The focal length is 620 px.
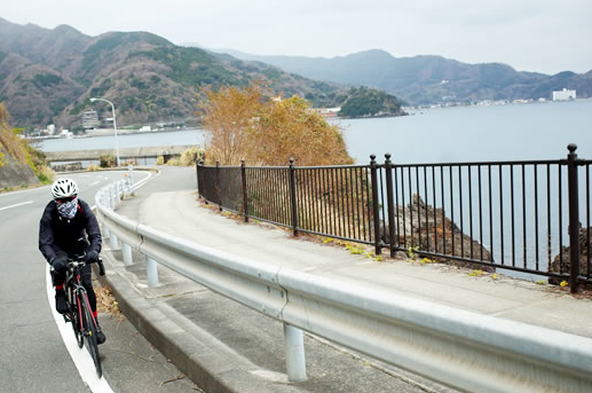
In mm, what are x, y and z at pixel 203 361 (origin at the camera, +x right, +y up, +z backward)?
(-707, -1255, -4665)

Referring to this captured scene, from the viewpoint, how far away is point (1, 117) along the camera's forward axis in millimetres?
42929

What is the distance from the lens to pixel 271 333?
18.7ft

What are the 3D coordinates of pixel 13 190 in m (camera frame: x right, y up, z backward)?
(-16.29, 0.33, -34.99)

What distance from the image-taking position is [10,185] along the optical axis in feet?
124

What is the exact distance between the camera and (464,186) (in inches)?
1709

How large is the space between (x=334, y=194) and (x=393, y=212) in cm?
202

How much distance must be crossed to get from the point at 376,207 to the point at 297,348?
5079 millimetres

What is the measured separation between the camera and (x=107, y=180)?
42626 mm

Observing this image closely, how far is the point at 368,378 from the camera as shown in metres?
4.38

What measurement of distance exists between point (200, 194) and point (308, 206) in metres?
10.9

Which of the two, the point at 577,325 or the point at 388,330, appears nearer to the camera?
the point at 388,330

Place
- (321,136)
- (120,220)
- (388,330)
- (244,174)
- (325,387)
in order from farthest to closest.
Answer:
(321,136) → (244,174) → (120,220) → (325,387) → (388,330)

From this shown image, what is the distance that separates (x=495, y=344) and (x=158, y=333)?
3.92 metres

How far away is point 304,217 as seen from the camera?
12.4m

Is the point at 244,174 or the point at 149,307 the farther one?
the point at 244,174

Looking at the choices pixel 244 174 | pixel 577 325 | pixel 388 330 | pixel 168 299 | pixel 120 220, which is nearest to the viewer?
pixel 388 330

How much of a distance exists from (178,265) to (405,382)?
2860 millimetres

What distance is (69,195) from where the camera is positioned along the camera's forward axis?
5.78 m

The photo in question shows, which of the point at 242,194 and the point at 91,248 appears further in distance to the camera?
the point at 242,194

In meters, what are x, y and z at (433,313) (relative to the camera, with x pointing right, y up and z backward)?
(0.61, -0.52, -2.76)

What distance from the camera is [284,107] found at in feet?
86.1

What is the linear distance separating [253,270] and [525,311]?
316cm
